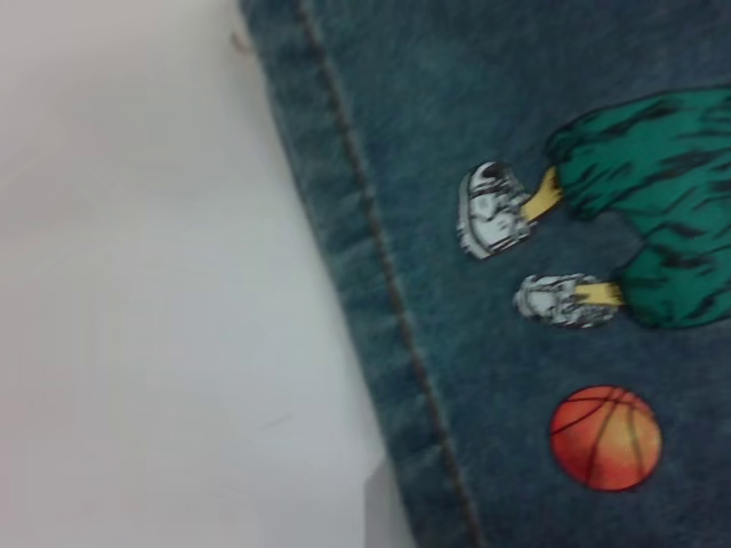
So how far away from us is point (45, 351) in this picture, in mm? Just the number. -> 210
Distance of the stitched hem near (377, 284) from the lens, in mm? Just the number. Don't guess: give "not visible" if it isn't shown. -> 191
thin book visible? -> no
